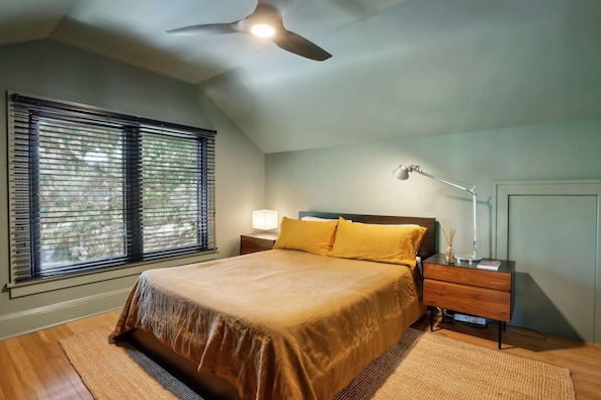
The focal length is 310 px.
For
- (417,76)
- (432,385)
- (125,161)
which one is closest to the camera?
(432,385)

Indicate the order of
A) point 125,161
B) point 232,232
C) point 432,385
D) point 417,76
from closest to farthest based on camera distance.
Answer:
point 432,385 → point 417,76 → point 125,161 → point 232,232

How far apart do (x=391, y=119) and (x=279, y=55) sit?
1.28 meters

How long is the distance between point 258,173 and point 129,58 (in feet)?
7.11

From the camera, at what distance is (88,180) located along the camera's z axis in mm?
2952

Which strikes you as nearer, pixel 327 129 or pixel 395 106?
pixel 395 106

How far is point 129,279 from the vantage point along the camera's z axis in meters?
3.26

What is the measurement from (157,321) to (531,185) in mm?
3144

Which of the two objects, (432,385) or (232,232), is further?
(232,232)

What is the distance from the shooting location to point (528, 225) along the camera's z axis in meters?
2.69

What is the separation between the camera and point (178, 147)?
368 cm

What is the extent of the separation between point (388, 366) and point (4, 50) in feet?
12.6

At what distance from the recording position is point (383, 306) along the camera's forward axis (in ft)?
7.10

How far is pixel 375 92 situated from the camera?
293 centimetres

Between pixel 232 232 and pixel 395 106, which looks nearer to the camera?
pixel 395 106

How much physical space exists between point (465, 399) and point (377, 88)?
2.45 metres

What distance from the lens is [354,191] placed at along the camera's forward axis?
3.75 metres

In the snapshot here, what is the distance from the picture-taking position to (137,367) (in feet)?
7.02

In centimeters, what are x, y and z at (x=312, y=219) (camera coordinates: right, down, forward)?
(14, 24, 372)

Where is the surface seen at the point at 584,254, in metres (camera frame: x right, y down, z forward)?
(2.24, 0.43, 2.46)

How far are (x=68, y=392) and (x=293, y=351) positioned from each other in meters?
1.52

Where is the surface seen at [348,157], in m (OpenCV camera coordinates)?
(0.59, -0.53, 3.79)

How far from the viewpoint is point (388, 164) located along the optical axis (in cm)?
347
